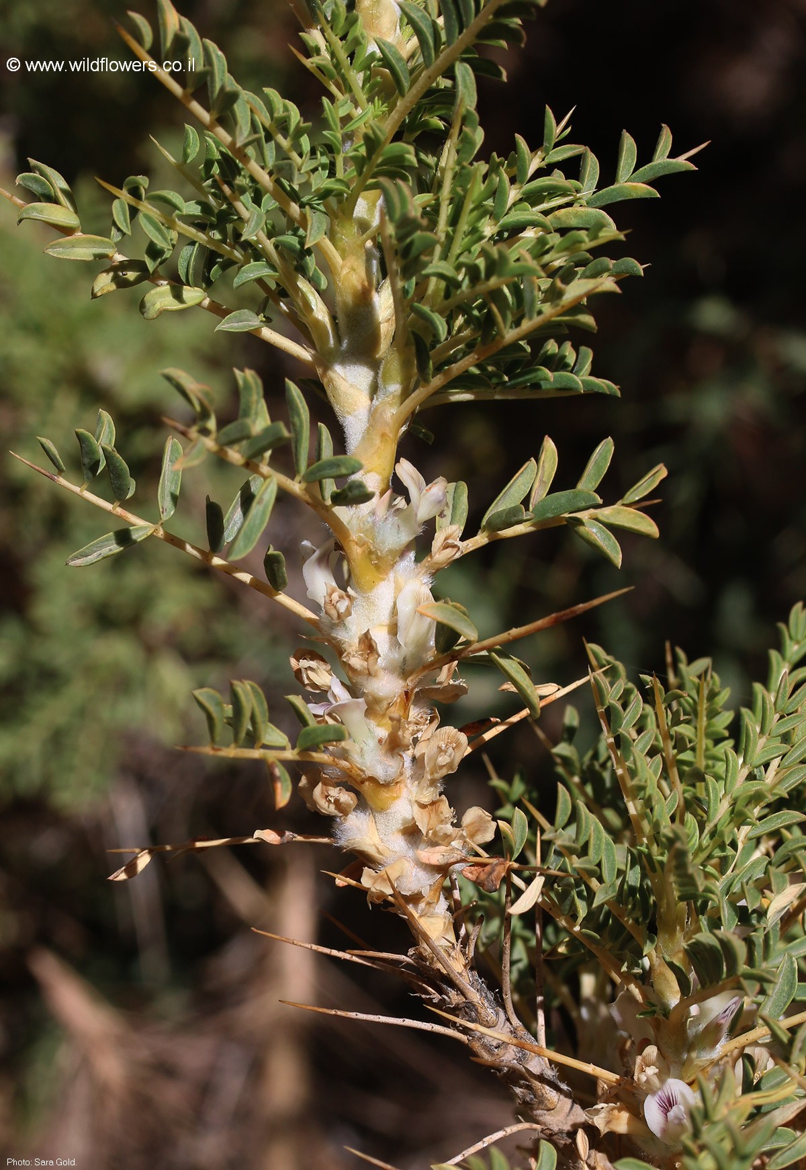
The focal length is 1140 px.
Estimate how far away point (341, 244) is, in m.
0.132
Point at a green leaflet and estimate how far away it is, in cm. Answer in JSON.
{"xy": [298, 425], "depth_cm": 12.3}
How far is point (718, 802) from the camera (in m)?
0.132
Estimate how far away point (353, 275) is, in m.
0.132
